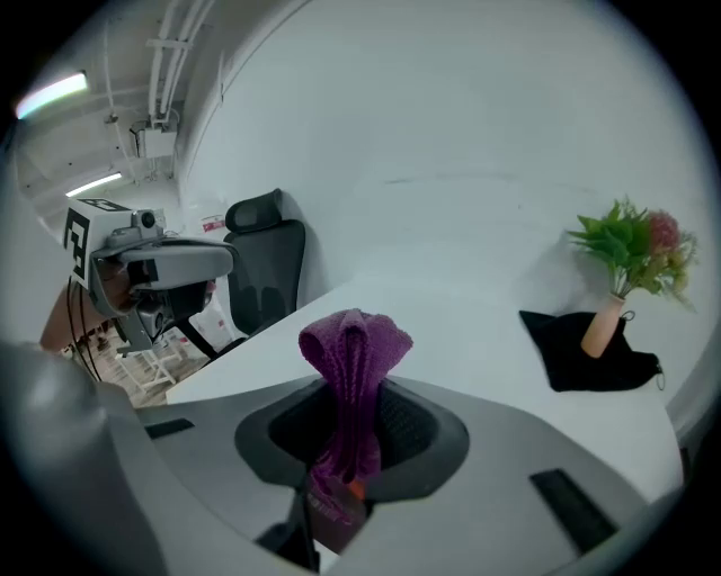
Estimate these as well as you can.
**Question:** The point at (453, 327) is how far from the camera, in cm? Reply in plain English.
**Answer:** It's about 32.5 cm away.

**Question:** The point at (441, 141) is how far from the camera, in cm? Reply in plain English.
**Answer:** It's about 29.8 cm away.

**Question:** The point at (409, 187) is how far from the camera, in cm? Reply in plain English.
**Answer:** It's about 38.9 cm away.

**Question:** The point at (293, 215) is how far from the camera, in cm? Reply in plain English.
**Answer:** It's about 66.8 cm away.

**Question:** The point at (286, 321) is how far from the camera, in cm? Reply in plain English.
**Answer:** It's about 40.1 cm away.

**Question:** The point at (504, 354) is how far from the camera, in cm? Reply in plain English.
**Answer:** It's about 23.8 cm away.

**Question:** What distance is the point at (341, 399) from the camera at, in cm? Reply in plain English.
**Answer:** Estimated at 8.7 cm.

